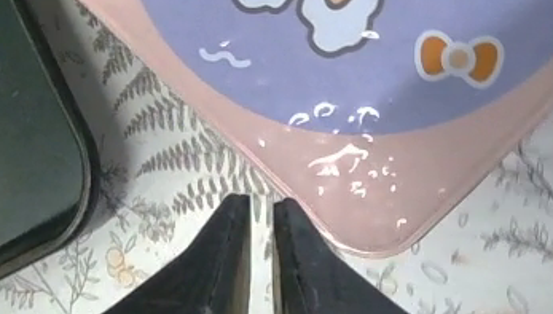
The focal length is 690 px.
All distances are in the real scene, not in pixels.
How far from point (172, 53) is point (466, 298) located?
145 millimetres

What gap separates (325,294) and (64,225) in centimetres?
23.8

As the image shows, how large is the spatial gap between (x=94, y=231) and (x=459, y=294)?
0.528 ft

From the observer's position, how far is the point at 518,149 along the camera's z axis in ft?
0.84

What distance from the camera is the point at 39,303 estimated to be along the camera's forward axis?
328mm

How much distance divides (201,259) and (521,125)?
0.13m

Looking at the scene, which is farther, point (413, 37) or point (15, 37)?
point (15, 37)

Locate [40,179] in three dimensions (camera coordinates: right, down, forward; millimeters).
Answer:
(-110, 10, 318)

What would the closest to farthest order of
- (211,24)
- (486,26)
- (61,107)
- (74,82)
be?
(486,26)
(211,24)
(61,107)
(74,82)

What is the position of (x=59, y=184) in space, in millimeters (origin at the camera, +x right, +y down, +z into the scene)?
(-100, 12, 316)

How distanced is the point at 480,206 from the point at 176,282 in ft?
0.63

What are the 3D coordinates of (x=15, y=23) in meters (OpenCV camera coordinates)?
(-0.120, -0.062, 0.312)

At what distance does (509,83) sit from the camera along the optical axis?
19.6 cm

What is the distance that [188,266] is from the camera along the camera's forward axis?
4.00 inches

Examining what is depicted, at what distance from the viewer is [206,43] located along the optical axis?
22.4 cm

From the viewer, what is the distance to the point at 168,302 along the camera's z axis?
0.09 m

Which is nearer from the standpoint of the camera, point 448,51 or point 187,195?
point 448,51

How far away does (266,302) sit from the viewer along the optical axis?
0.29m

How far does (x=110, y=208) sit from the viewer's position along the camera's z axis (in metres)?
0.31

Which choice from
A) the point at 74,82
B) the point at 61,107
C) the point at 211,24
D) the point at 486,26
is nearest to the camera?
the point at 486,26

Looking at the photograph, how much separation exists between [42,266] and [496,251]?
0.20 meters

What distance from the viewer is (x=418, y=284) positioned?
273 millimetres
